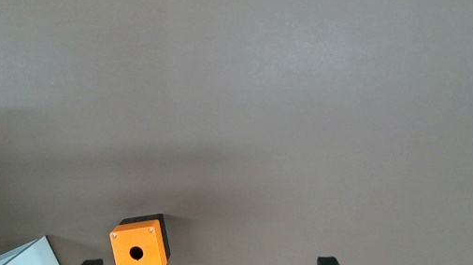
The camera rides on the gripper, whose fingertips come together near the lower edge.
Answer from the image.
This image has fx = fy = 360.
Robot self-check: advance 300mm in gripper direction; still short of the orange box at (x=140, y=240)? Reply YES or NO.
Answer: YES
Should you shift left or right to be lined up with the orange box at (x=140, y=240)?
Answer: The answer is left.
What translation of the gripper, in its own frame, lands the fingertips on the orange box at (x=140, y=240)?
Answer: It's 132mm left, 153mm down and 381mm forward in the gripper's frame.
